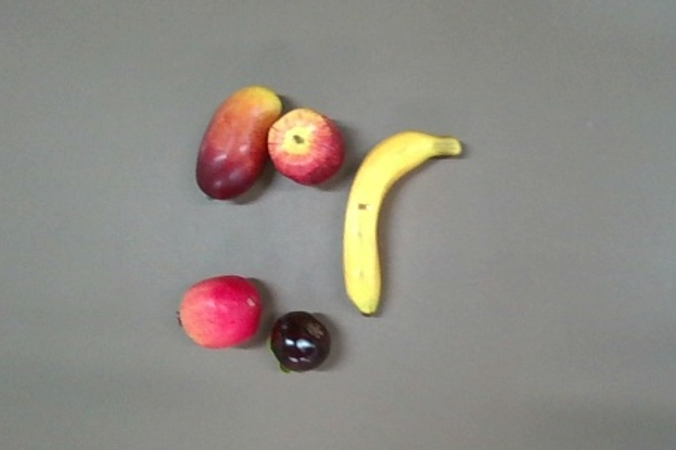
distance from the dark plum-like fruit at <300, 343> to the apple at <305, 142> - 19.0 cm
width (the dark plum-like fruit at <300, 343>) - 5.8 cm
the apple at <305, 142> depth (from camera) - 53.7 cm
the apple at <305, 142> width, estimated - 7.1 cm
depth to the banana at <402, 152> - 54.9 cm
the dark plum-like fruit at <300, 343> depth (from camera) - 56.1 cm
